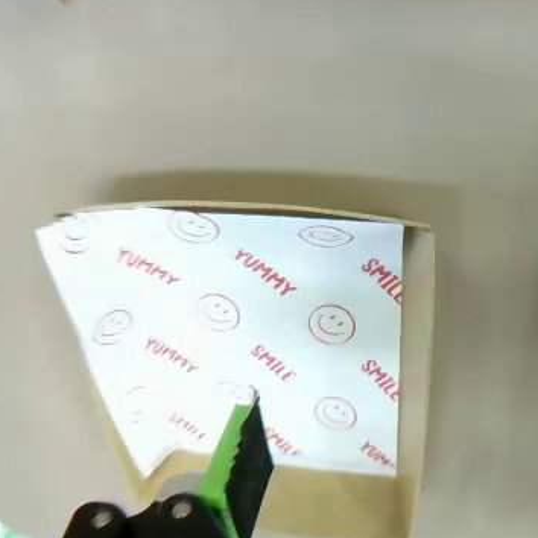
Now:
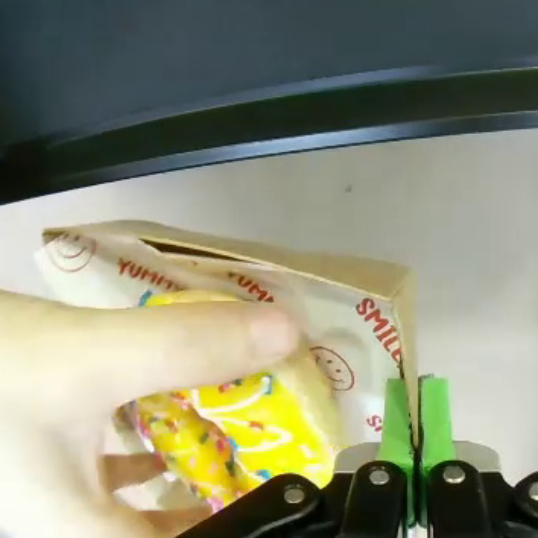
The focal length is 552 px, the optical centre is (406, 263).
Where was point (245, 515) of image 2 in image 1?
on the gripper
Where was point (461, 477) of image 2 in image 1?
on the gripper
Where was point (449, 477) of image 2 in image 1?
on the gripper
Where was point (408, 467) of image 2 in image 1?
on the gripper
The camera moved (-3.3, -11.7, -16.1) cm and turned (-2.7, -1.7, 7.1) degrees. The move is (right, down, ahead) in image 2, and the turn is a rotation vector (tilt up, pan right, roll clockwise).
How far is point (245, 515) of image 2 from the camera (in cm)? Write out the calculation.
Same point in image 1: it moves with the camera, so can't triangulate
Depth by eye ~ 8.9 cm
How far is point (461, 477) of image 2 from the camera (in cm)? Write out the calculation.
Same point in image 1: it moves with the camera, so can't triangulate
Depth by eye ~ 10.1 cm
